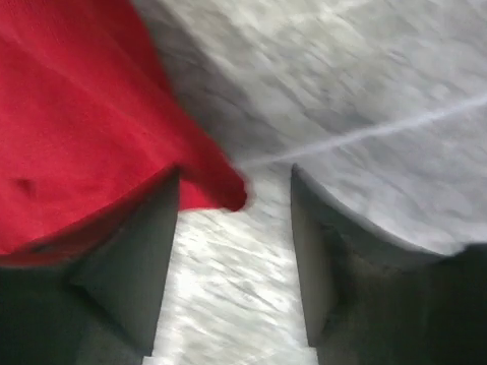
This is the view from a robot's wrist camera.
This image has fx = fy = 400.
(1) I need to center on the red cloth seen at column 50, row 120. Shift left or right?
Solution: Left
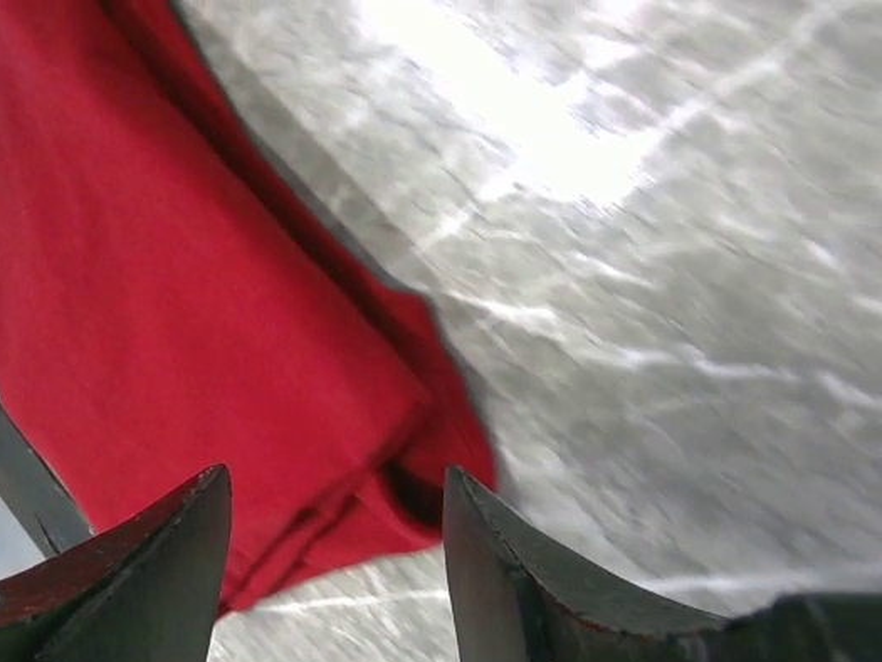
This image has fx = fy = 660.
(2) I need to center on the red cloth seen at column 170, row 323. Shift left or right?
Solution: Left
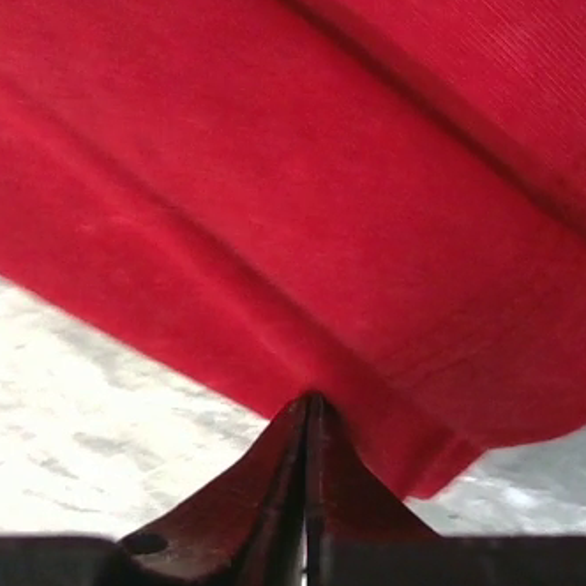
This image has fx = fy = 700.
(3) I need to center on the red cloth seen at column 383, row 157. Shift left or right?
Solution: Right
